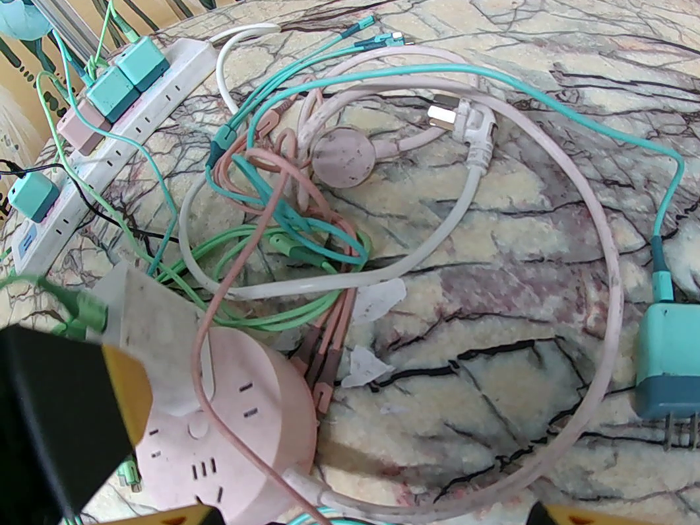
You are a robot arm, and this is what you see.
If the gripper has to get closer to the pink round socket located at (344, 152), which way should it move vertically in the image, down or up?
up
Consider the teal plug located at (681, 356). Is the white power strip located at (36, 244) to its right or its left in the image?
left
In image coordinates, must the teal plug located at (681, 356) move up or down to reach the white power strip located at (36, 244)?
up
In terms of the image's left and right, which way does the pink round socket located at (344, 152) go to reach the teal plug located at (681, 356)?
right
